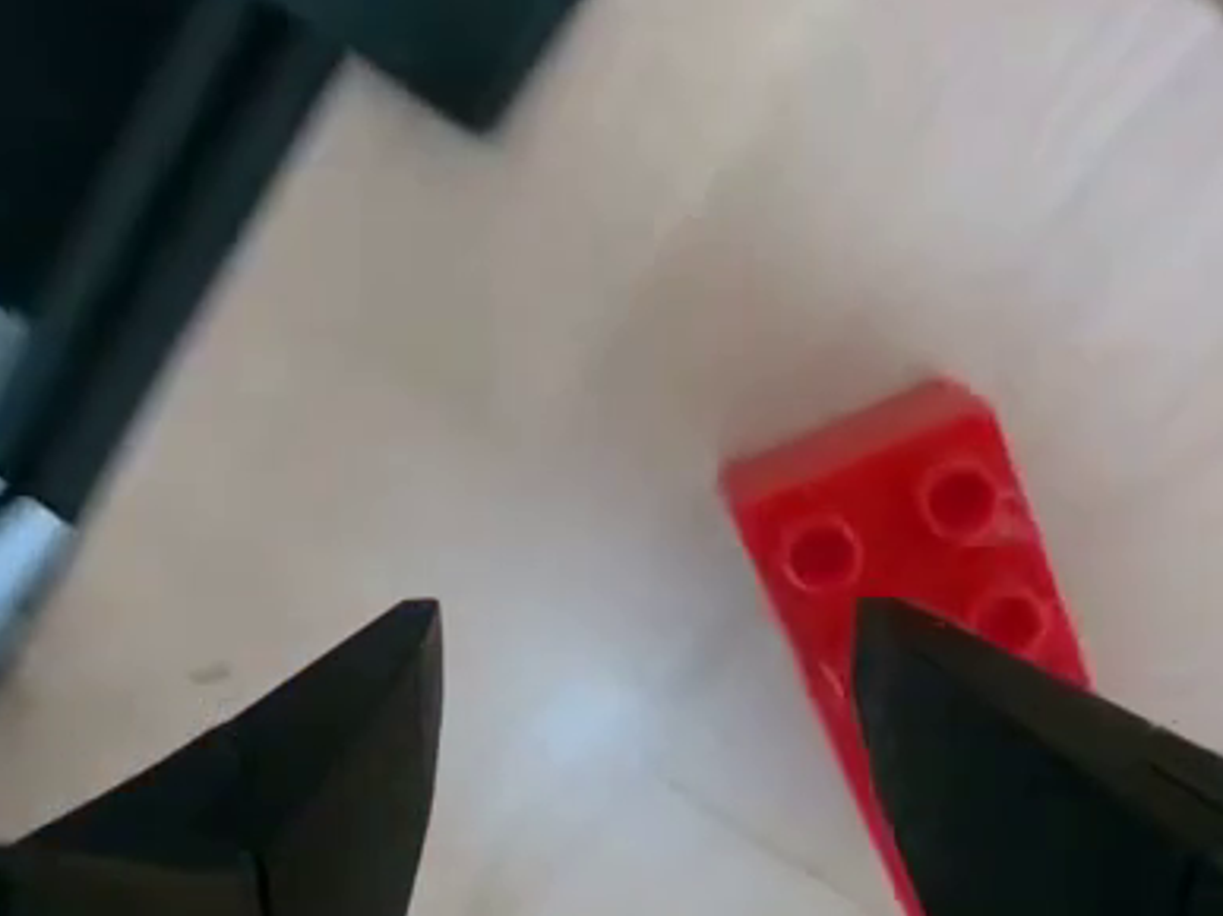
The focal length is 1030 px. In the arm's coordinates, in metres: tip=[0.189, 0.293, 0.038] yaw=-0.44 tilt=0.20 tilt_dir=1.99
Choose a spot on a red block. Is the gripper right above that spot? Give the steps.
Red block: at (880, 510)
Spot straight below the gripper: (652, 550)
Error right in the image ≈ 0.026 m
Error up in the image ≈ 0.011 m
Image right, in the arm's axes = (cos(yaw), sin(yaw)) = (cos(-0.44), sin(-0.44)) = (0.905, -0.426)
Image up, in the arm's axes = (-sin(yaw), cos(yaw)) = (0.426, 0.905)
Move = error right × image right + error up × image up = 0.026 × (0.905, -0.426) + 0.011 × (0.426, 0.905) = (0.028, -0.001) m
Goal = tip + move = (0.189, 0.293) + (0.028, -0.001) = (0.217, 0.292) m
Length of the move = √(0.028² + (-0.001)²) = 0.028 m
Lined up (within 0.02 m)? 0.028 ≥ 0.02, so no
